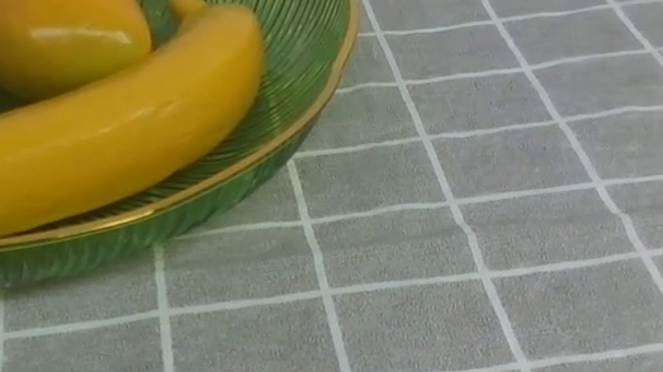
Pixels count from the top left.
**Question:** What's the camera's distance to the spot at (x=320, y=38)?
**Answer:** 0.420 m

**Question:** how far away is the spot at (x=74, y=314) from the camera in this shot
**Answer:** 0.333 m

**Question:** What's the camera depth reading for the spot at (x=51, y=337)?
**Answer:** 0.326 m

